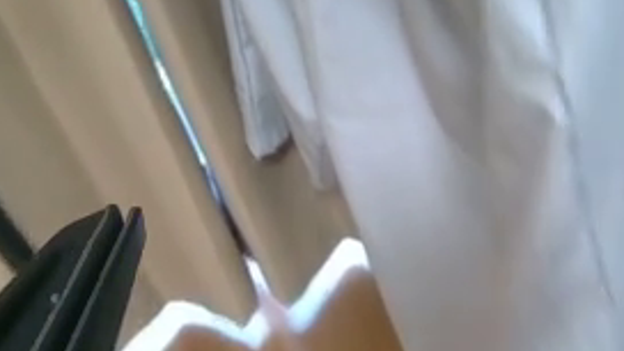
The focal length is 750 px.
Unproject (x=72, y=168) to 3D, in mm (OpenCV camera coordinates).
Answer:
(-232, -5, 740)

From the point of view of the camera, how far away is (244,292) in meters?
0.901

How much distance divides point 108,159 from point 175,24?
16.6cm

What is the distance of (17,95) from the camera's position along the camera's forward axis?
0.672 meters

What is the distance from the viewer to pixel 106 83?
26.39 inches

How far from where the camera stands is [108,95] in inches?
26.78

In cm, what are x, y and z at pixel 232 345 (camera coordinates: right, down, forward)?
(-10.1, 22.0, 94.7)

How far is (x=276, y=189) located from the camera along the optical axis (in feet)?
2.654

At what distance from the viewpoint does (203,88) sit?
0.689 metres

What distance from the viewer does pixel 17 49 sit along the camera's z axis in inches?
25.38

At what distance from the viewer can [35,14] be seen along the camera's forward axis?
2.042 ft

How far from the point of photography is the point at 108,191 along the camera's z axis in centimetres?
76.4

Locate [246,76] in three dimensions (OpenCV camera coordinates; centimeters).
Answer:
(-5.7, -8.7, 67.9)
